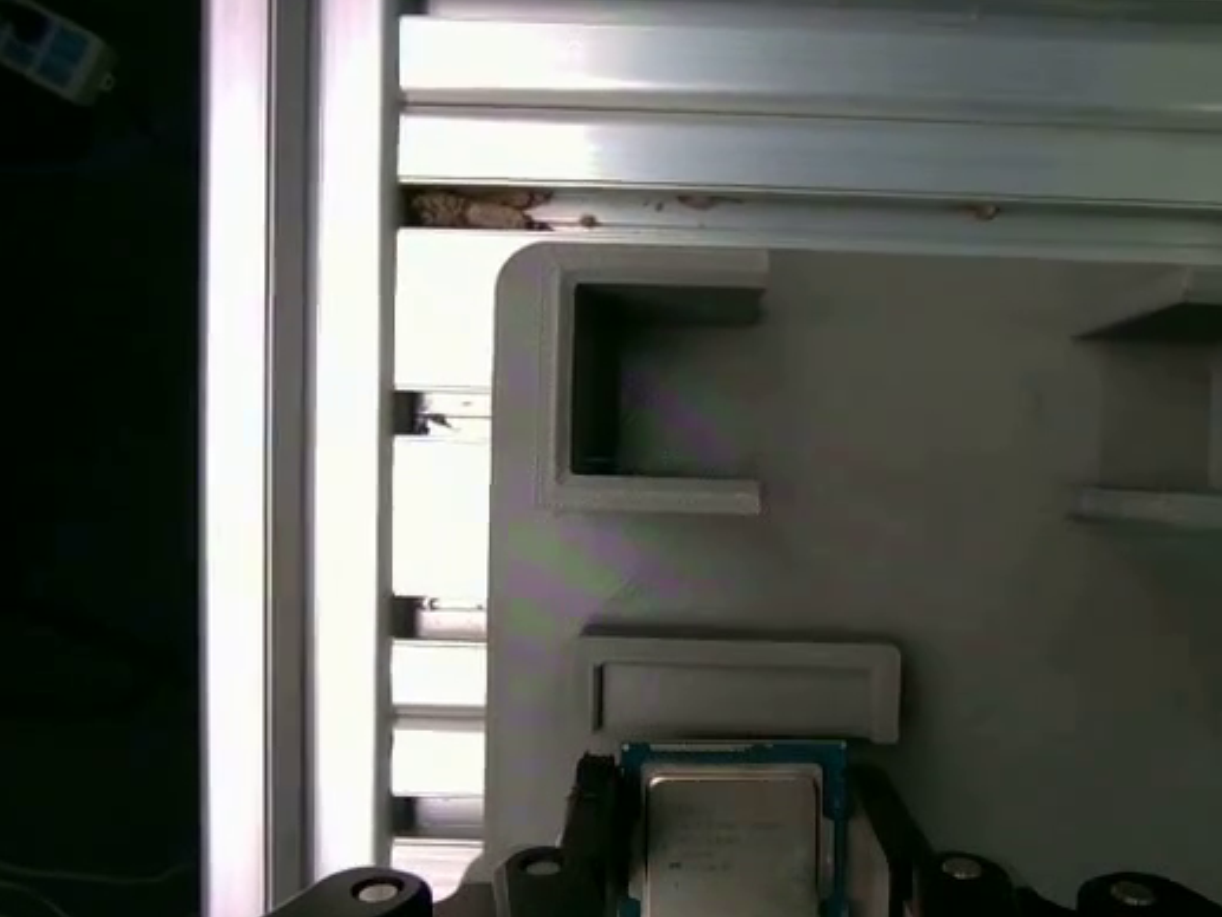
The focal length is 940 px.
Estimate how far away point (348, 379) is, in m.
0.183
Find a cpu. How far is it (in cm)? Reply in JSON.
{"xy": [731, 856], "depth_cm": 15.4}
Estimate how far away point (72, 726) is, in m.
1.026
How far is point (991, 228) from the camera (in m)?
0.184
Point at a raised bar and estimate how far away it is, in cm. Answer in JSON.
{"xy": [743, 688], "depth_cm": 16.8}
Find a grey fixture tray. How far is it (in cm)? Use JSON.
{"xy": [1005, 603], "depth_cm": 17.7}
